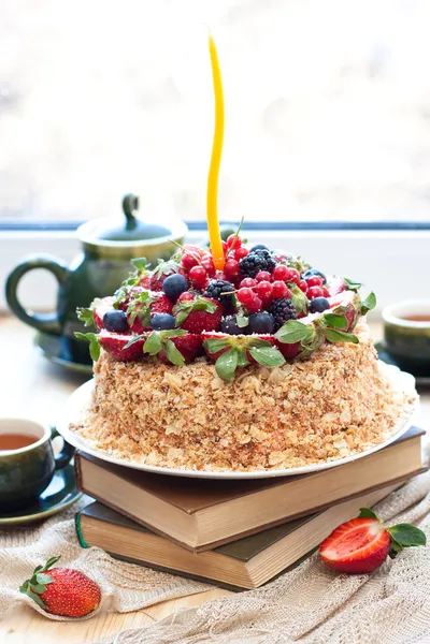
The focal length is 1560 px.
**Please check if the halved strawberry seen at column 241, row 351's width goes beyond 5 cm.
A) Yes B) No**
B

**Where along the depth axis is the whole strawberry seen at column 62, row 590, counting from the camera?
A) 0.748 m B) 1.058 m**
B

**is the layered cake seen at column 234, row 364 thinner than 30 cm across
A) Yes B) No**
A

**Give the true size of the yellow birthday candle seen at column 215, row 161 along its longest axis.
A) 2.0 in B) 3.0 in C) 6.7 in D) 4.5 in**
C

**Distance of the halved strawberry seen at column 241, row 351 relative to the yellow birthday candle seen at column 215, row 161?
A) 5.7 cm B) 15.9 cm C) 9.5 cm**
B

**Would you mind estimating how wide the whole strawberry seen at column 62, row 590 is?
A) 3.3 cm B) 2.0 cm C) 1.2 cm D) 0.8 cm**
A

